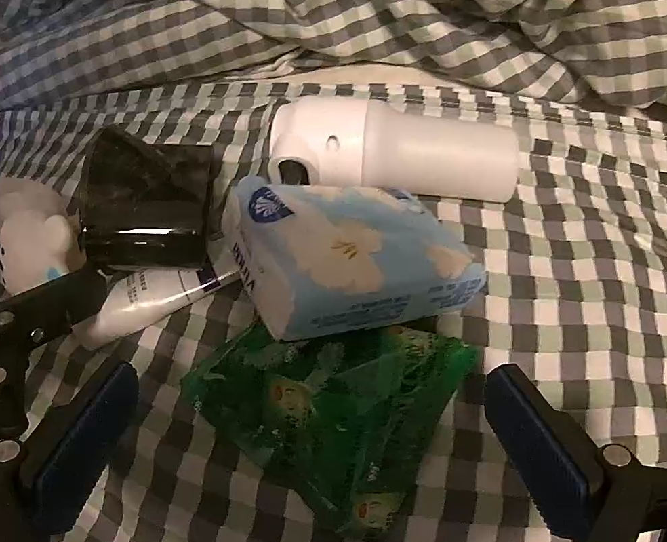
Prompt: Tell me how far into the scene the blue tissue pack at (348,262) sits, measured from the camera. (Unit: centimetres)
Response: Close to 10.7 centimetres.

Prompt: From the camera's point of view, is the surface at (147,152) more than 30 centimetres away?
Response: no

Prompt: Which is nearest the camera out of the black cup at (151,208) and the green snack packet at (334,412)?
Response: The green snack packet, I think.

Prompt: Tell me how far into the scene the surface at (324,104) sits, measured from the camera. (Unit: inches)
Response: Roughly 6.0 inches.

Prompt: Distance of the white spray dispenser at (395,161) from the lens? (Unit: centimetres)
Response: Looks like 14.9 centimetres.

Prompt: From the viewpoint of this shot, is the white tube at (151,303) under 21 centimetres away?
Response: yes

